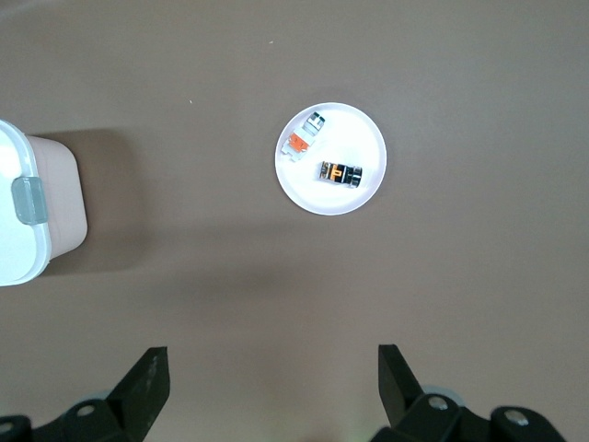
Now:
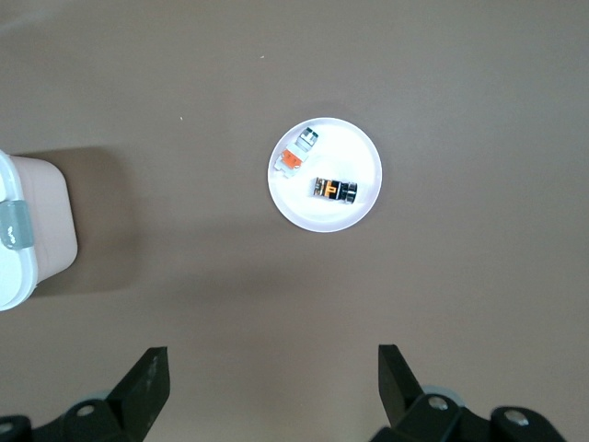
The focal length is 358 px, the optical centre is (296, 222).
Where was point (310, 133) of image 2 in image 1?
[317, 117]
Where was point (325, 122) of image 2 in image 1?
[332, 107]
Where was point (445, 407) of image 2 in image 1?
on the gripper
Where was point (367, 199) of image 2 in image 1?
[372, 183]
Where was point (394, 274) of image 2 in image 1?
[396, 258]
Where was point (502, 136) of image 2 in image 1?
[505, 123]
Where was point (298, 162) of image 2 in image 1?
[305, 146]
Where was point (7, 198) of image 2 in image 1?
[23, 174]
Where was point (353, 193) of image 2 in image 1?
[358, 177]
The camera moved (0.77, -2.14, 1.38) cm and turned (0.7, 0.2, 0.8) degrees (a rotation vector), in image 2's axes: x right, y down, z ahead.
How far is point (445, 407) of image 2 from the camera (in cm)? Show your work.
In image 1: it moves with the camera, so can't triangulate
Estimated depth ~ 10.1 cm
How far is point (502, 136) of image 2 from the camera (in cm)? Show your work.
In image 1: (505, 123)
Lens distortion: small
Without the rotation = (505, 123) rotated by (-0.7, -0.2, -0.8) degrees = (501, 125)
Parallax in y = 125 - 136 = -11 px
Pixels from centre = 125 - 222 = -97 px
Depth = (focal length * move down - pixels from centre * move ahead) / parallax = (358 * (-2.14) - (-97) * 1.38) / (-11) = (-766.12 - (-133.86)) / (-11) = -632.26 / (-11) = 57.5 cm
